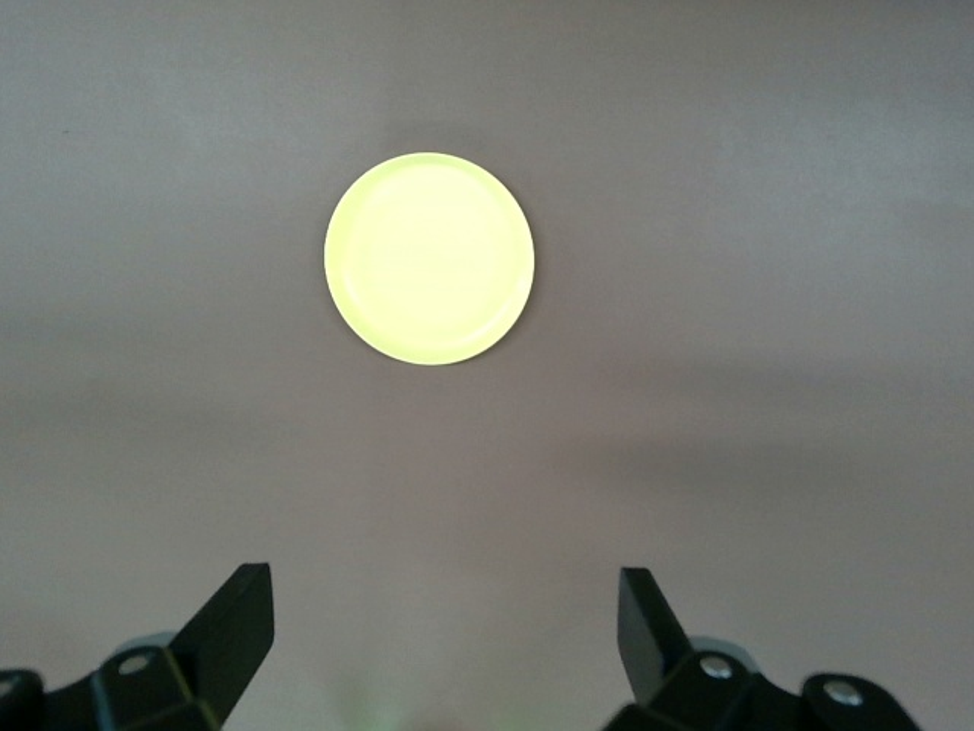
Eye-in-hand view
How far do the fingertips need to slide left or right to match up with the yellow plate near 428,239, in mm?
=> 42 mm to the left, approximately.
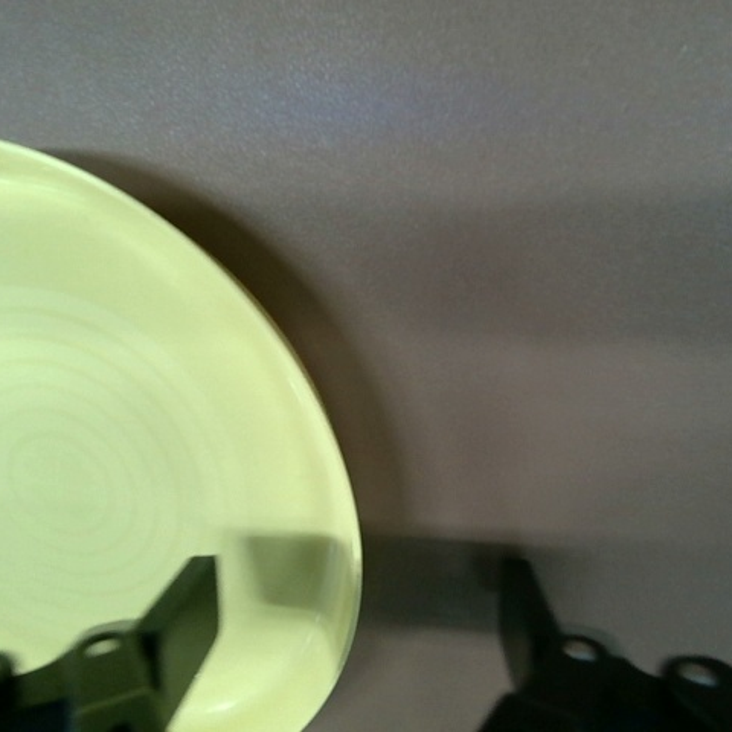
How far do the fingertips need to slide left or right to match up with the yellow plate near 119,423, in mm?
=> 62 mm to the left, approximately.
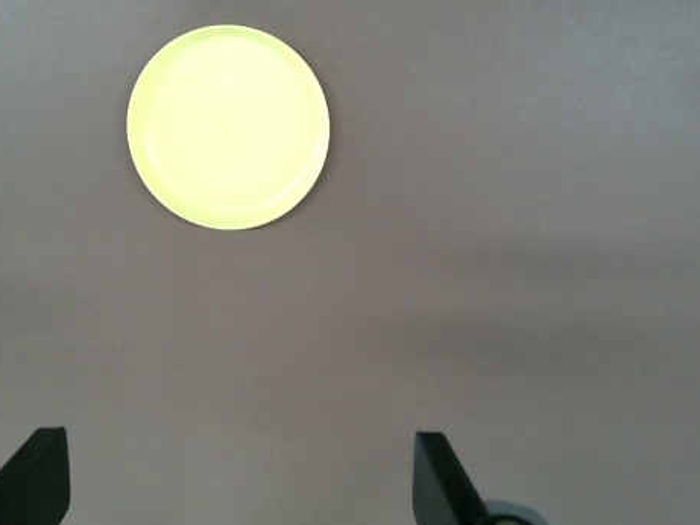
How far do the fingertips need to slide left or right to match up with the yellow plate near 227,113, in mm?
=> 41 mm to the left, approximately.
